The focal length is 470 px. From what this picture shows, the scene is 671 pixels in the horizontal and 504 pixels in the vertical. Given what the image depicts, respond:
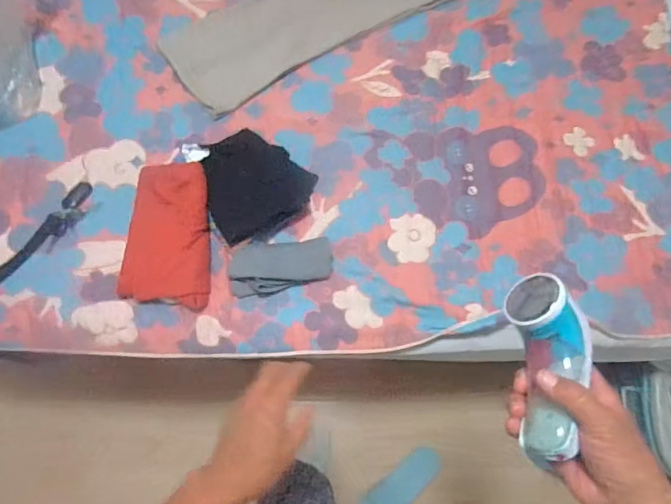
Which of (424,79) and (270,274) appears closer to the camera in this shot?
(270,274)

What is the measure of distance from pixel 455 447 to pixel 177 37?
118.6 cm

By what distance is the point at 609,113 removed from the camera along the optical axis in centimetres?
101.3

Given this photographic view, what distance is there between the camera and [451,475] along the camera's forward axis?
1220 mm

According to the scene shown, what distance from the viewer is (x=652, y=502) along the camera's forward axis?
339 mm

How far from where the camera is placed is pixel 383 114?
980mm

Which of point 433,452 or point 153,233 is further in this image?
point 433,452

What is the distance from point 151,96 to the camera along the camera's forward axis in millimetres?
952

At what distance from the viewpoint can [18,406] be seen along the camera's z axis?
4.622 ft

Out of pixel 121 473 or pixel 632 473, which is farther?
pixel 121 473

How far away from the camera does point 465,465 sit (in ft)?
3.962

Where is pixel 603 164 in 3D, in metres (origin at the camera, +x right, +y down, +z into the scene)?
(0.562, -0.184, 0.981)

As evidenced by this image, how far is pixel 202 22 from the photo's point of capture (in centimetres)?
102.5

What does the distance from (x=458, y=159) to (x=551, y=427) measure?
67.9 cm

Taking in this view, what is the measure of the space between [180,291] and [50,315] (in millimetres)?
214

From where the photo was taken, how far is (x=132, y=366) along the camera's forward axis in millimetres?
1461

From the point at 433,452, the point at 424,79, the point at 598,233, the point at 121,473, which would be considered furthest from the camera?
the point at 121,473

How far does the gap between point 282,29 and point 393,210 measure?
481mm

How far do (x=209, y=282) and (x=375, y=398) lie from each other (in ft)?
2.040

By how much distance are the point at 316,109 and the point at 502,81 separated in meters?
0.419

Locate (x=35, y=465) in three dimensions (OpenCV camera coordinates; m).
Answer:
(-0.917, 0.652, 1.433)

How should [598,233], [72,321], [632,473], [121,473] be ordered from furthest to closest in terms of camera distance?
[121,473] → [598,233] → [72,321] → [632,473]

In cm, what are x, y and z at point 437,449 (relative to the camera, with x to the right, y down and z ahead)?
(27.0, 52.2, 123.7)
